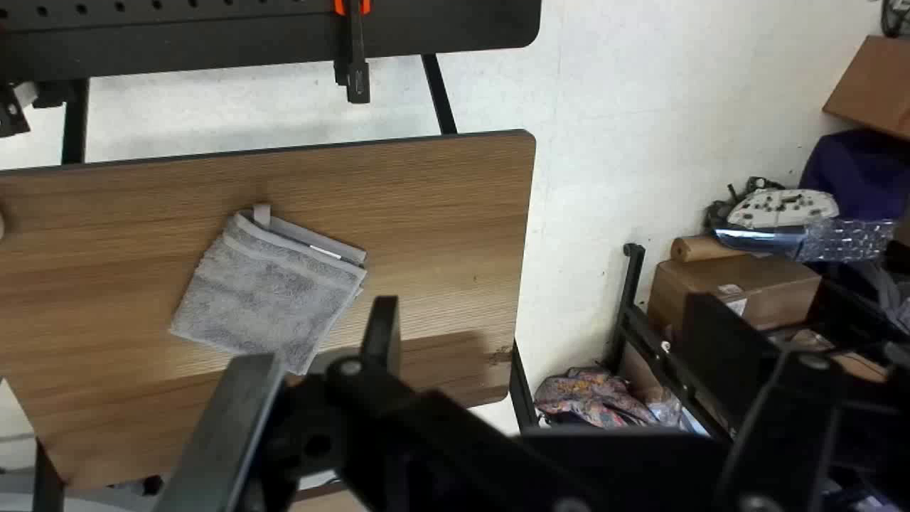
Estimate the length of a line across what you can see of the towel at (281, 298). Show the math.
Physical span ≈ 16.8 cm
Edge pixels: (201, 260), (333, 323)
Span in the image = √((333 - 201)² + (323 - 260)²) = 146 px
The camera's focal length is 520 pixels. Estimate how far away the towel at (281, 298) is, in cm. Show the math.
Distance from the camera = focal length × physical span / span in the image = 520 × 16.8 / 146 = 59.8 cm
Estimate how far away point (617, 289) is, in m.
1.736
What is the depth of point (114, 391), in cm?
63.5
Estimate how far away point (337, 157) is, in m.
0.563
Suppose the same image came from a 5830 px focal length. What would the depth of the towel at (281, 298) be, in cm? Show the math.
Distance from the camera = focal length × physical span / span in the image = 5830 × 16.8 / 146 = 670.8 cm
